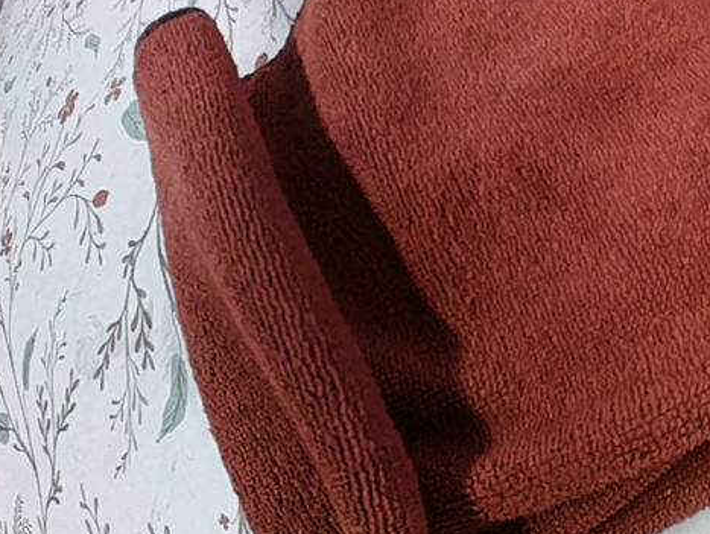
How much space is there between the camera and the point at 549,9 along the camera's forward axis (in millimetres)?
97

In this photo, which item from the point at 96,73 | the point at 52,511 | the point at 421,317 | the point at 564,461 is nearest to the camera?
the point at 564,461

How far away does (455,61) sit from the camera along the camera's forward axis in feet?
0.346

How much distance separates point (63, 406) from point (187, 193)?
0.125 metres

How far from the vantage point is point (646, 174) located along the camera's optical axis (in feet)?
0.269

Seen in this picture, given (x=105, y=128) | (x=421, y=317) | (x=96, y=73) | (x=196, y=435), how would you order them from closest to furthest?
(x=421, y=317) → (x=196, y=435) → (x=105, y=128) → (x=96, y=73)

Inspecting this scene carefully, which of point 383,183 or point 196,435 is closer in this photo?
point 383,183

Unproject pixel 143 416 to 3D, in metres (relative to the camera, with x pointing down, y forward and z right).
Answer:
(0.045, 0.147, -0.066)

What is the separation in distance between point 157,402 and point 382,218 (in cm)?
9.1

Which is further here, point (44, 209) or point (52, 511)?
point (44, 209)

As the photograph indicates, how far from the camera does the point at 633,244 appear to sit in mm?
80

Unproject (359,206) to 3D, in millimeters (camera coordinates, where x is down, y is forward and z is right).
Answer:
(-13, 108, 1)

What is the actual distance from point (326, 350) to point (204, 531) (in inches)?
3.16

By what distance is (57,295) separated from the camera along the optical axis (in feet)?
0.621

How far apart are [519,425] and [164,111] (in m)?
0.097

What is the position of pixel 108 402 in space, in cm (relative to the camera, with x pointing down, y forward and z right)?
(4.4, 15.7, -8.4)

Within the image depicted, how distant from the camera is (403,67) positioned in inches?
4.28

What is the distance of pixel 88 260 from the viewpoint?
0.593 feet

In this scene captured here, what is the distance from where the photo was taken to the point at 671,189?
7.9 centimetres

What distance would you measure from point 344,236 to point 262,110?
0.045 metres

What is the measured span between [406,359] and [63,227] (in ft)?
0.569

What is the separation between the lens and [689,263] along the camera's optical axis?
0.241 feet
